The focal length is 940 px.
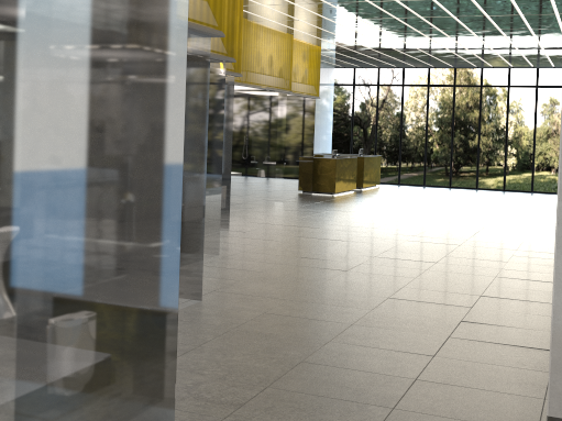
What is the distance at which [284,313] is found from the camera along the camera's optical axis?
13.3 m

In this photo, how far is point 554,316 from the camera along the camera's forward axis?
9.30 metres

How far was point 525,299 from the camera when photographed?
1595 centimetres

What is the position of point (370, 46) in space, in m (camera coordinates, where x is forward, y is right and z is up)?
(37.44, 3.36, 6.36)

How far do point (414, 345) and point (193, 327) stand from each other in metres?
2.66

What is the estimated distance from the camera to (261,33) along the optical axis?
98.7 ft

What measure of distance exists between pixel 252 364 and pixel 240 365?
5.9 inches

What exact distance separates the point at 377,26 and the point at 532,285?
14.7m

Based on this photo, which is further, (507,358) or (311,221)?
(311,221)

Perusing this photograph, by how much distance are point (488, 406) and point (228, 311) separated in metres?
4.53

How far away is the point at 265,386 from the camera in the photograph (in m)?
9.53

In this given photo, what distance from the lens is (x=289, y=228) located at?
82.4 ft

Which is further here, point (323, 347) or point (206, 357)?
point (323, 347)

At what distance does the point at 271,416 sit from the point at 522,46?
3028 cm

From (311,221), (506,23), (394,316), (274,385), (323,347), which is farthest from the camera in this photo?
(506,23)

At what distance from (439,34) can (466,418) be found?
25000 millimetres

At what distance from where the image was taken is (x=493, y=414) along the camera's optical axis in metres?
9.25

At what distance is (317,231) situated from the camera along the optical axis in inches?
971

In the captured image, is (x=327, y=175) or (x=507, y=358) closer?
(x=507, y=358)

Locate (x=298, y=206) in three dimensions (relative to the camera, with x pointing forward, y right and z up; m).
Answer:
(32.62, 0.53, 0.17)

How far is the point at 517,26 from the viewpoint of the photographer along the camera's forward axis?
98.6 ft

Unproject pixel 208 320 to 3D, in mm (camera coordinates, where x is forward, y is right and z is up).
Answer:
(12512, -972, -1445)

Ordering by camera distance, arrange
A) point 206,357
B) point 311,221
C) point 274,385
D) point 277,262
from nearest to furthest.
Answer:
1. point 274,385
2. point 206,357
3. point 277,262
4. point 311,221
